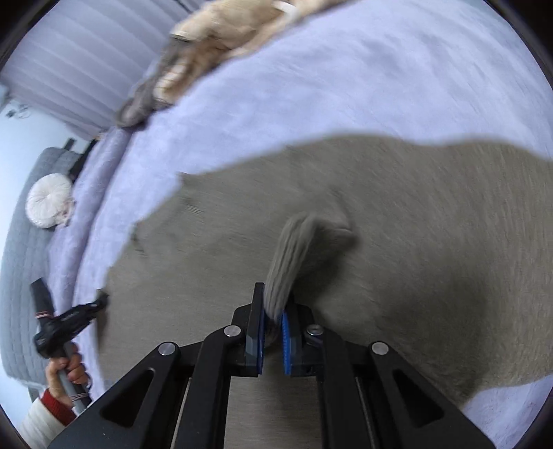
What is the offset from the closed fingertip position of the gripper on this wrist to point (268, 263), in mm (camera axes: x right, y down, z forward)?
(-3, -19, 5)

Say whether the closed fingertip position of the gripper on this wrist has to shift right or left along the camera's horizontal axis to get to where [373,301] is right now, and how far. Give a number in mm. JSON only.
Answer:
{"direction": "right", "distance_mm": 51}

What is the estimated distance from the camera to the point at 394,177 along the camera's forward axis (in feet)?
0.348

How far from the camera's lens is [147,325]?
7.49 inches

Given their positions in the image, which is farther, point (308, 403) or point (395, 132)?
point (395, 132)

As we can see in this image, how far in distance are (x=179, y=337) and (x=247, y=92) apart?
252 mm

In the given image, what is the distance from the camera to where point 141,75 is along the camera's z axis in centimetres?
103.1

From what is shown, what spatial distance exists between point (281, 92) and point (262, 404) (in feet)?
0.833

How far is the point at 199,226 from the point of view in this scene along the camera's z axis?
0.581ft

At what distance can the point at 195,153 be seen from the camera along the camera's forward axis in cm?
21.1

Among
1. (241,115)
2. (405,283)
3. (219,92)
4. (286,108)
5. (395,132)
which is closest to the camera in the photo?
(405,283)

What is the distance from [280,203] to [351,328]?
0.089m

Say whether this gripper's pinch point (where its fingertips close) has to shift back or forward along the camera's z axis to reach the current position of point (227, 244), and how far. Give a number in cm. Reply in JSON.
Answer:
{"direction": "forward", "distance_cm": 2.7}

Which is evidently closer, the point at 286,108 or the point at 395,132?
the point at 395,132

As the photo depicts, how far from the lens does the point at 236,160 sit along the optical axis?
0.571 ft

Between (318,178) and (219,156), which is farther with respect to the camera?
(219,156)

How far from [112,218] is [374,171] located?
0.420 meters

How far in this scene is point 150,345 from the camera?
178mm

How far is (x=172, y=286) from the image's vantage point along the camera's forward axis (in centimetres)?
18.2

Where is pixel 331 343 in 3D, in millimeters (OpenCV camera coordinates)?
(22, 39, 69)

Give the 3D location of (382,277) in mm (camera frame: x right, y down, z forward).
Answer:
(57, 22, 97)

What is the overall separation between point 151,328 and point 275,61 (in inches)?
12.90

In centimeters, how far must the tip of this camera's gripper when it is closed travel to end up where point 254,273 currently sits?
1.9

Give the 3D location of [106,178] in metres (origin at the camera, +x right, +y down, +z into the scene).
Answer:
(-0.447, -0.157, 0.438)

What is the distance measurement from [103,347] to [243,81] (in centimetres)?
45.5

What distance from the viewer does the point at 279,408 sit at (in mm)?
99

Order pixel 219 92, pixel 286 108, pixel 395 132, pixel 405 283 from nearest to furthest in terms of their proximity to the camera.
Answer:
pixel 405 283, pixel 395 132, pixel 286 108, pixel 219 92
